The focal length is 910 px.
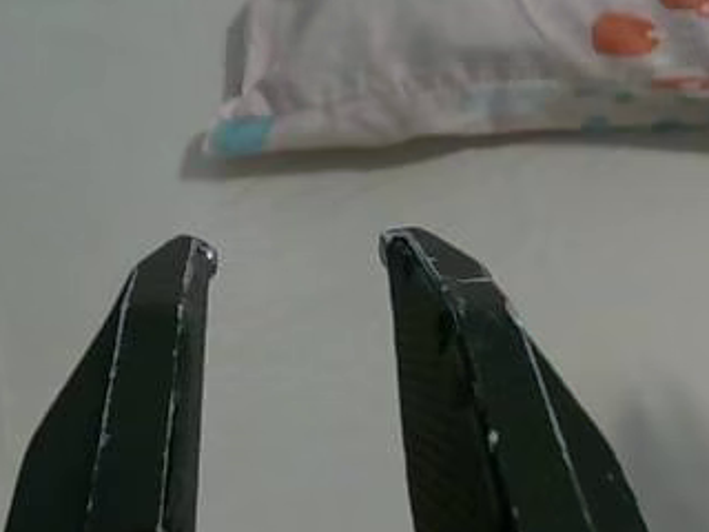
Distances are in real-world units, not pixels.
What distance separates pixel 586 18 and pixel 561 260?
0.369ft

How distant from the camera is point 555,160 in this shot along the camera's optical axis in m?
0.463

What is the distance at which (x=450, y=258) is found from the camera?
0.099m

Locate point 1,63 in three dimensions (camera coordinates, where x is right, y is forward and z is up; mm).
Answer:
(-211, 514, 121)

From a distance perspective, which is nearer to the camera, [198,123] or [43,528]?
[43,528]

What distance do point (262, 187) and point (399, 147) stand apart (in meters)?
0.073

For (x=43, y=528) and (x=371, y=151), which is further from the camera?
(x=371, y=151)

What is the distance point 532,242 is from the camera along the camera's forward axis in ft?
1.447

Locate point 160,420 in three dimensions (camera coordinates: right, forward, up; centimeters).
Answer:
(-1.6, 7.5, -1.3)

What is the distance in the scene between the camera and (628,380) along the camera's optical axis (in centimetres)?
41.0

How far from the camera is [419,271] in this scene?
99 mm

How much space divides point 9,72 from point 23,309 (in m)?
0.165

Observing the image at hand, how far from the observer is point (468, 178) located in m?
0.458

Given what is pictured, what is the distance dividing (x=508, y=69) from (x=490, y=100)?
0.055ft

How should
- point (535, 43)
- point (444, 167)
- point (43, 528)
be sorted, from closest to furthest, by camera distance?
point (43, 528)
point (535, 43)
point (444, 167)

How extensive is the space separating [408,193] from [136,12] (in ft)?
0.706

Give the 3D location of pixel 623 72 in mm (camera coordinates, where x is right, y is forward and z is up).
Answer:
(114, 397, 83)

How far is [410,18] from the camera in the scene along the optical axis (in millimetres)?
393

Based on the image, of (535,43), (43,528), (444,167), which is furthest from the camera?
(444,167)

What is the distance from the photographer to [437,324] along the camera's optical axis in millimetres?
92

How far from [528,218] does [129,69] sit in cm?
23.8

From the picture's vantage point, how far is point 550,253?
0.438m

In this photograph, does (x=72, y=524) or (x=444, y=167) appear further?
(x=444, y=167)
